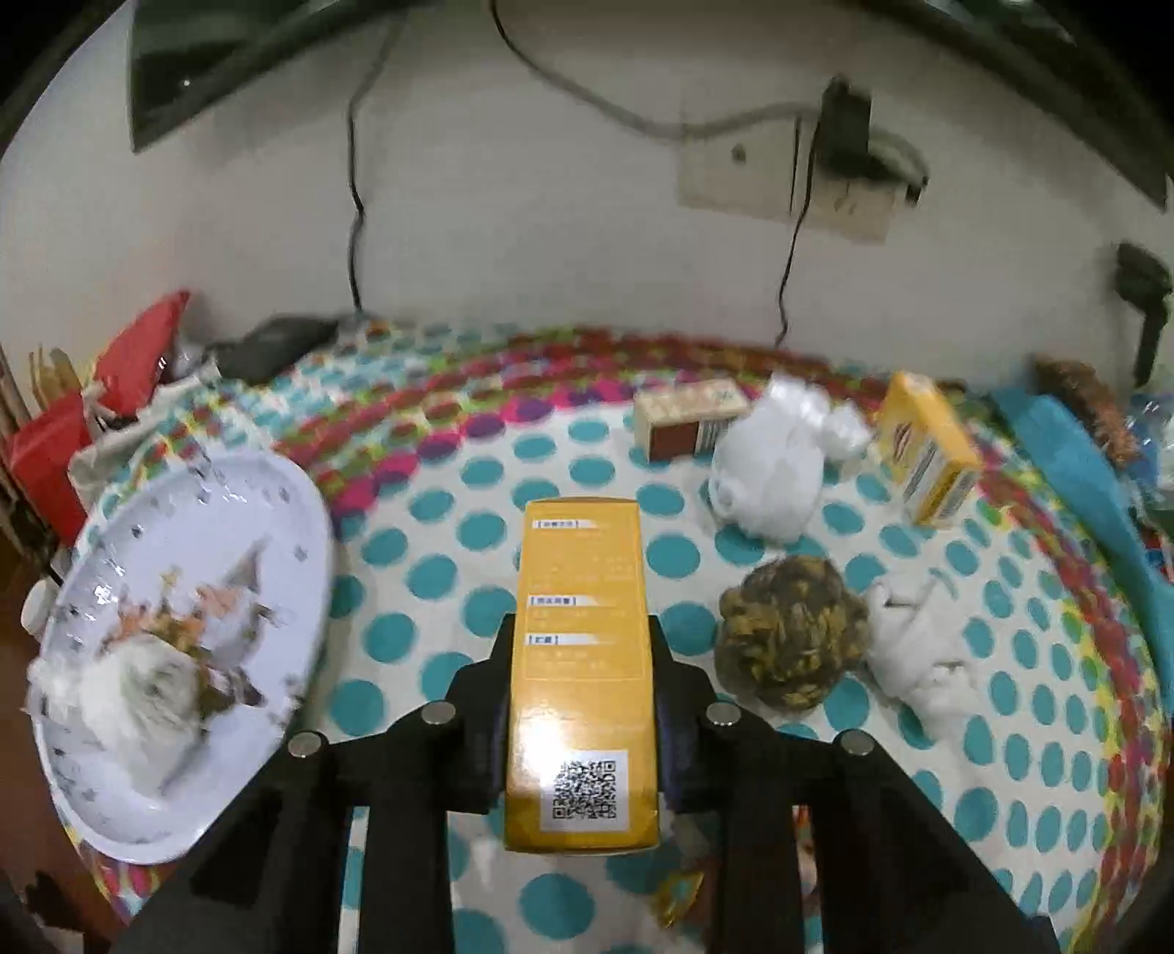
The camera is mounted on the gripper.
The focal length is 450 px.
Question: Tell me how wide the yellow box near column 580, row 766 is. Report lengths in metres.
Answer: The yellow box near column 580, row 766 has a width of 0.030 metres.

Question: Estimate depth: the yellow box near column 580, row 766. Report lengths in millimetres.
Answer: The depth of the yellow box near column 580, row 766 is 78 millimetres.

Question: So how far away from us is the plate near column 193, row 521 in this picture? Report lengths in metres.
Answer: The plate near column 193, row 521 has a depth from the camera of 0.218 metres.

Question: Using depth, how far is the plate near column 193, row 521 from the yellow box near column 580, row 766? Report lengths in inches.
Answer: The yellow box near column 580, row 766 lies at a distance from the plate near column 193, row 521 of about 11.6 inches.

